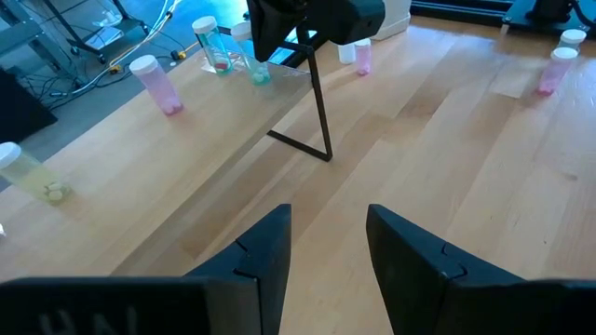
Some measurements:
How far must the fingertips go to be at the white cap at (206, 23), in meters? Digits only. 0.312
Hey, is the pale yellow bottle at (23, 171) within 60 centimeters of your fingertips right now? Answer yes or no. yes
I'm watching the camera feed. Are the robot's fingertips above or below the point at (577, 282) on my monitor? above
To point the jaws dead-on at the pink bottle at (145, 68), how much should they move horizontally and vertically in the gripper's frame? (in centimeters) 16.7 left, 5.0 up
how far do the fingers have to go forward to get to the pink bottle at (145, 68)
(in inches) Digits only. 8.7
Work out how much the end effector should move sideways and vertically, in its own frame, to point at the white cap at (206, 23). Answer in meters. 0.116 left, 0.096 up
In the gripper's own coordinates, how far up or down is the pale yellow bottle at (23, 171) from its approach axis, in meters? 0.034 down
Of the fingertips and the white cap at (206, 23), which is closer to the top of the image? the white cap at (206, 23)
